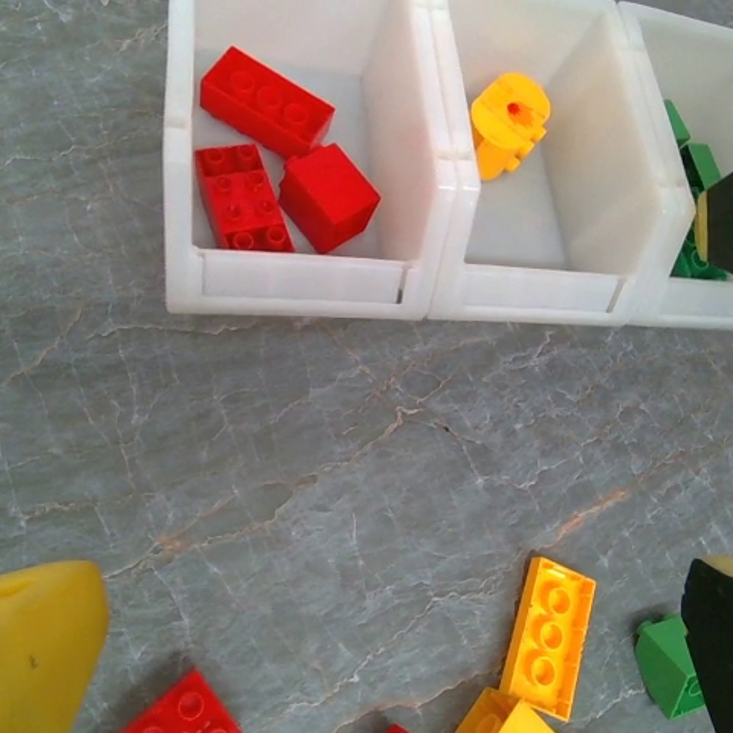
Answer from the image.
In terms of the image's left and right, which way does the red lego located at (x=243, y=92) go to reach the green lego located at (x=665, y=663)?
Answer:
right
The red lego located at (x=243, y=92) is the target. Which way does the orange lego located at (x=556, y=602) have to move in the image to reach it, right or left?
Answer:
left
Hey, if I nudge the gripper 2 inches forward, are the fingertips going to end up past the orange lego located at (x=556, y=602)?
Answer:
no
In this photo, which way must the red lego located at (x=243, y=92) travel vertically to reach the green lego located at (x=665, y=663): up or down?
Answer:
down
